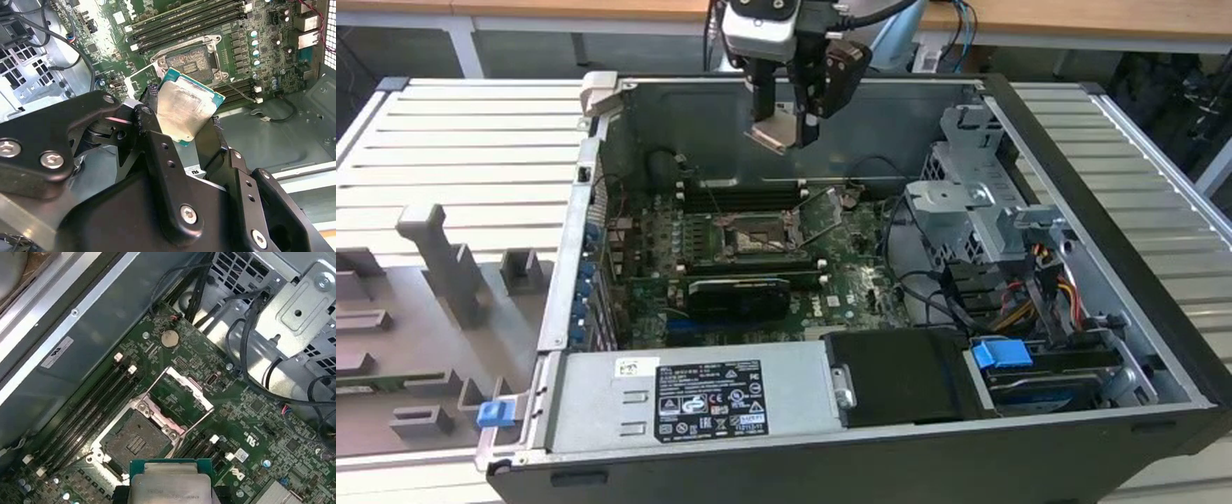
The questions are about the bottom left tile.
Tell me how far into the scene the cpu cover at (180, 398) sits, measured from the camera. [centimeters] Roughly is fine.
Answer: ~33 centimeters
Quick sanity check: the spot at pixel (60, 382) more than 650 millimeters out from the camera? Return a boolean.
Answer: False
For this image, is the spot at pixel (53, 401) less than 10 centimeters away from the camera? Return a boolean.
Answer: False
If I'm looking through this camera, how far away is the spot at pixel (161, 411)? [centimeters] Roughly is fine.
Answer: ~33 centimeters
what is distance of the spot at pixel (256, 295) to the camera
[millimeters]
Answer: ~279 millimeters
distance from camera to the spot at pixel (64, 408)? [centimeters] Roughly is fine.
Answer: ~32 centimeters
